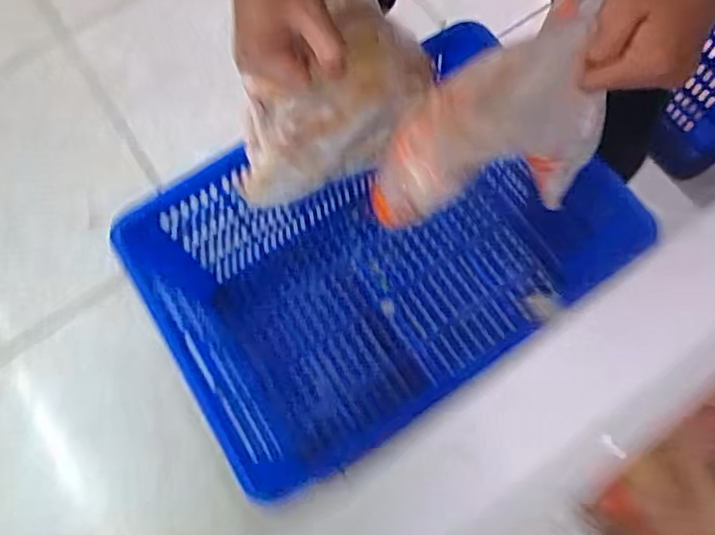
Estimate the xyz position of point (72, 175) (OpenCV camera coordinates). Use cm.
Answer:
(-60.3, -19.9, 126.4)

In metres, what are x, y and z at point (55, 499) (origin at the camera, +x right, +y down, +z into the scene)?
(-0.546, 0.419, 1.106)

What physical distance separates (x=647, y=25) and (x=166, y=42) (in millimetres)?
1280

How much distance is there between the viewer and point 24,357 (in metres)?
1.182

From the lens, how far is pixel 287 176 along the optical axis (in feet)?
1.801

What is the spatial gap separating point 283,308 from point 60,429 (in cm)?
48.0

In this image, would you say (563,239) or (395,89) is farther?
(563,239)

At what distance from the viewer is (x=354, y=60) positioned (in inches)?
18.21

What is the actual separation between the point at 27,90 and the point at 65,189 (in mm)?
300

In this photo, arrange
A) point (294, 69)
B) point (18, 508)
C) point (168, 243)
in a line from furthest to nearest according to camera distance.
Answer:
point (18, 508), point (168, 243), point (294, 69)

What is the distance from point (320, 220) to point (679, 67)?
809 mm

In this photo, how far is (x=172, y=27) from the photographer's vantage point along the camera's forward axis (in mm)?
1400

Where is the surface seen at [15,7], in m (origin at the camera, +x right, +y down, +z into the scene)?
(-0.851, -0.656, 1.474)

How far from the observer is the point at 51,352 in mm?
1198

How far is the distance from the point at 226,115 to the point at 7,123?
1.567ft

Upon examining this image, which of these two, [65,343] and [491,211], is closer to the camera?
[491,211]

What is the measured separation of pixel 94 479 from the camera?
112.9 cm

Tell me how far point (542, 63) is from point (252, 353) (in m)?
0.798

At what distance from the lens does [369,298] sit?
3.655 feet

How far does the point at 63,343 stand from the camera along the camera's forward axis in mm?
1208

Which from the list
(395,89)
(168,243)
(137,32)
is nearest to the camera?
(395,89)

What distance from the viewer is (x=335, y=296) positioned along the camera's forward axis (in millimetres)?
1116

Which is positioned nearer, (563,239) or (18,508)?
(563,239)
